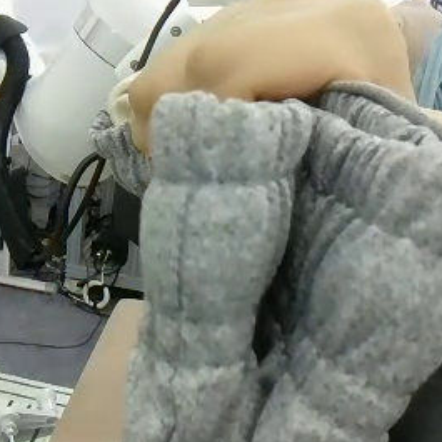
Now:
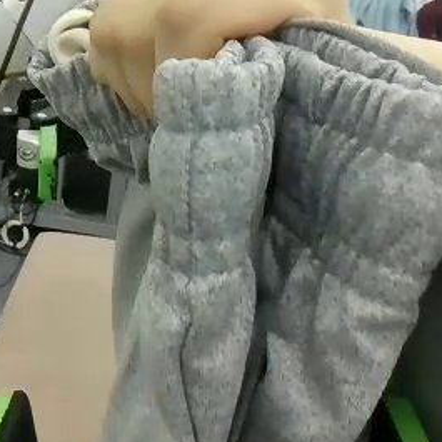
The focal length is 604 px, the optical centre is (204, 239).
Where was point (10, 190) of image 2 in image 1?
[93, 250]
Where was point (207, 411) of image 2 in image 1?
moved
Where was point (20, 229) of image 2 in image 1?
[101, 289]
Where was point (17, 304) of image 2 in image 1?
[95, 372]
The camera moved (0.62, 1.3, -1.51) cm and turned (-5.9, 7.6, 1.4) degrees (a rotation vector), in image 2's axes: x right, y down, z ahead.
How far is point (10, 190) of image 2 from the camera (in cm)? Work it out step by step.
Same point in image 1: (93, 250)
Lens distortion: too large to triangulate
Depth ≈ 242.7 cm
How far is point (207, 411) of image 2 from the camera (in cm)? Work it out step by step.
Same point in image 1: it moved, so can't triangulate
Depth ≈ 12.3 cm
